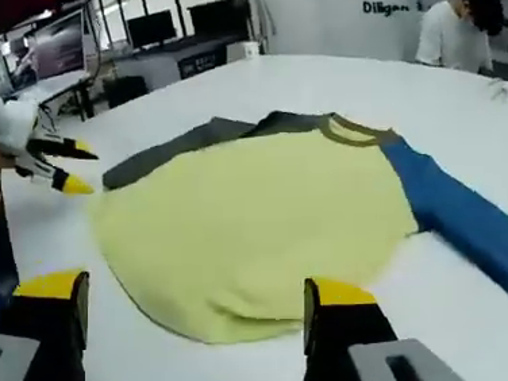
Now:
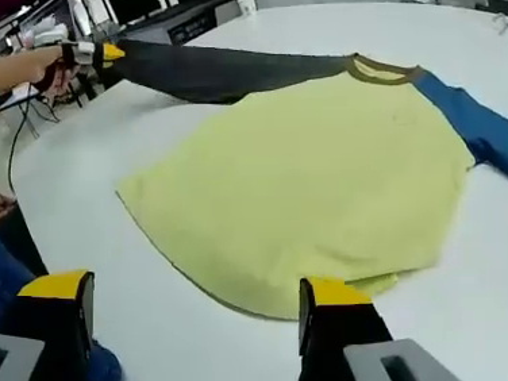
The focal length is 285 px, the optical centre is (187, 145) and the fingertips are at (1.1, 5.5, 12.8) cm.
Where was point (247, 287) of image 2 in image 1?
[172, 309]
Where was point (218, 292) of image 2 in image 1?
[147, 310]
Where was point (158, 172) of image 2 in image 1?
[125, 200]
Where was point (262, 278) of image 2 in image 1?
[184, 305]
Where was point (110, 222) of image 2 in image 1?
[74, 237]
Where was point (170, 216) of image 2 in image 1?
[123, 241]
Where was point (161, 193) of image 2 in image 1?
[121, 220]
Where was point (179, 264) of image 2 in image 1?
[121, 282]
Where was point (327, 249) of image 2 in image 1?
[238, 288]
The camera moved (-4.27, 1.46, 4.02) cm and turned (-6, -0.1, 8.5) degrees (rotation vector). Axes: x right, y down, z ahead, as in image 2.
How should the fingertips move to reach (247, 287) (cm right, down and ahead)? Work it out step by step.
Same point in image 1: (172, 309)
Lens distortion: too large to triangulate
Depth by eye ≈ 19.9 cm
Right of the camera ≈ 4.7 cm
Down from the camera ≈ 11.1 cm
From the fingertips = (right, down, depth) - fingertips = (4.7, 11.1, 19.9) - (1.1, 5.5, 12.8) = (3.6, 5.6, 7.1) cm
Between the fingers? no
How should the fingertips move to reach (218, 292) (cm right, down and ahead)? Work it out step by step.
Same point in image 1: (147, 310)
Lens distortion: too large to triangulate
Depth by eye ≈ 20.4 cm
Right of the camera ≈ 2.5 cm
Down from the camera ≈ 11.7 cm
From the fingertips = (right, down, depth) - fingertips = (2.5, 11.7, 20.4) - (1.1, 5.5, 12.8) = (1.4, 6.2, 7.6) cm
Between the fingers? no
